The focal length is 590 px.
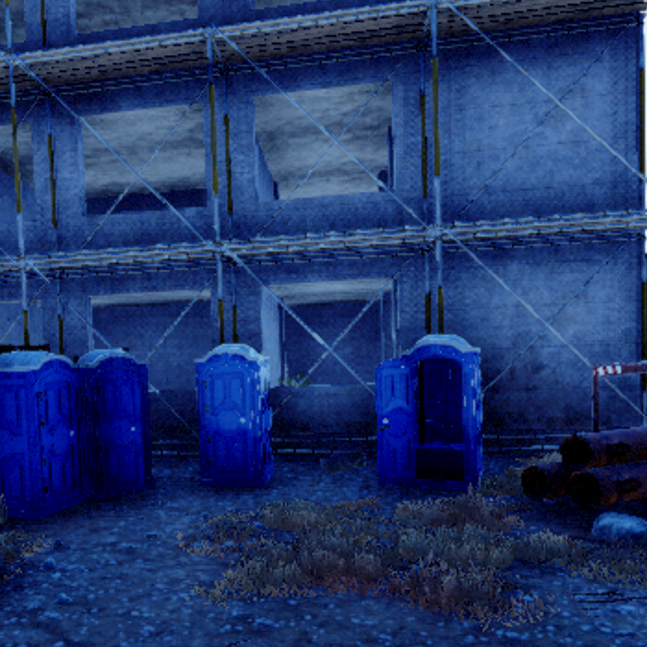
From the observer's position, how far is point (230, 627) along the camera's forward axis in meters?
4.60

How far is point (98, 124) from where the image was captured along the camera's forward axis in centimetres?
1489

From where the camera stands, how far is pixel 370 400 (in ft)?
41.7

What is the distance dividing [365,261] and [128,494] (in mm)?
6786

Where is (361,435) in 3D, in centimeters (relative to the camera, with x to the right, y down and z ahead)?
(74, 245, 1268)

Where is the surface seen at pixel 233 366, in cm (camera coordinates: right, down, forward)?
(-158, 78, 997)

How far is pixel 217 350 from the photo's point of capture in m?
10.0

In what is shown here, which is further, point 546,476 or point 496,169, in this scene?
point 496,169

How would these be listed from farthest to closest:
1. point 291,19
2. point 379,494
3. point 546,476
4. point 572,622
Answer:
point 291,19 > point 379,494 > point 546,476 > point 572,622

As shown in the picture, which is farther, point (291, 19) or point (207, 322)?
point (207, 322)

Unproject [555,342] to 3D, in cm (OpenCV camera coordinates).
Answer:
(455, 49, 1272)

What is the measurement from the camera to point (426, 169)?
500 inches

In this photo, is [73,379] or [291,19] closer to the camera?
[73,379]

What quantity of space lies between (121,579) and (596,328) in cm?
1053

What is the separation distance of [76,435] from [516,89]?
1076 cm

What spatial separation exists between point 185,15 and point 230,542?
16.4m

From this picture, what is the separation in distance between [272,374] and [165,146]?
7277 millimetres

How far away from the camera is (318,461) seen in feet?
39.7

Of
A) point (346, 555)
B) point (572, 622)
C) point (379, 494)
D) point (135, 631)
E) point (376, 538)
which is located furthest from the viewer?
point (379, 494)

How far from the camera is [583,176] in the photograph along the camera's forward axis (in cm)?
1288

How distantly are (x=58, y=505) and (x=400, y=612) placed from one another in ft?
18.7

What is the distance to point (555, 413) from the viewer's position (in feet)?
41.5

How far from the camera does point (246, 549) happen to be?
6.06 m
